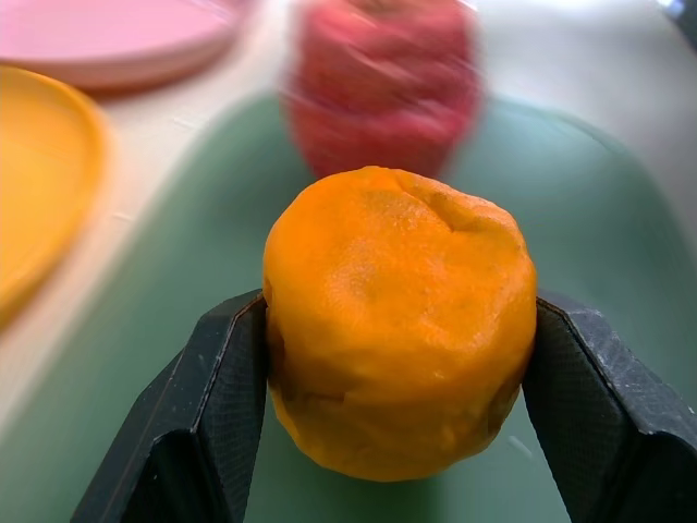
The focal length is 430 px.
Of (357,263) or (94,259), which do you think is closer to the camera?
(357,263)

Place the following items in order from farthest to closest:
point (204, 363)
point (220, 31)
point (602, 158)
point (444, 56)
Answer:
1. point (220, 31)
2. point (602, 158)
3. point (444, 56)
4. point (204, 363)

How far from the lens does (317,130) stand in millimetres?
143

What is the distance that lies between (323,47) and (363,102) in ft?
0.065

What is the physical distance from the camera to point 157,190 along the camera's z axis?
181 mm

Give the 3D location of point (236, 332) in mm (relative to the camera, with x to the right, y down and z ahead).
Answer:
(-20, 12, 77)

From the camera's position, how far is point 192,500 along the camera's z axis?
6.2 centimetres

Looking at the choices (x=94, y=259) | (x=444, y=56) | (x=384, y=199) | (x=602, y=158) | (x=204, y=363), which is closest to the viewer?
(x=204, y=363)

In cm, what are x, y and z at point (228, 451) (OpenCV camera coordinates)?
(-1.9, 3.0, 6.7)

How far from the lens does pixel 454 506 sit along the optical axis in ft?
0.270

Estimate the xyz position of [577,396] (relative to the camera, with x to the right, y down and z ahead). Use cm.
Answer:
(3.8, 2.2, 7.0)

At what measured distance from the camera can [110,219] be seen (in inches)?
6.69

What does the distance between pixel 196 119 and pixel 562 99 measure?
0.197 metres

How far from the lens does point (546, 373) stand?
82 mm

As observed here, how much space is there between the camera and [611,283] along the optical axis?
147mm

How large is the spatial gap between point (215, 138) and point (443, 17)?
0.121 meters

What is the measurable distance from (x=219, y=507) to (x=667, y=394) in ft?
0.223

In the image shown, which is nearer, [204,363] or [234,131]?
[204,363]

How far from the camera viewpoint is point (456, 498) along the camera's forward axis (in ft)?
0.271

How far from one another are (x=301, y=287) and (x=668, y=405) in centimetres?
5.8

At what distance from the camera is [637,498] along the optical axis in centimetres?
6.1

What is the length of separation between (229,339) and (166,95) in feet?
0.684

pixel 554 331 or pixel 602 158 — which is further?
pixel 602 158
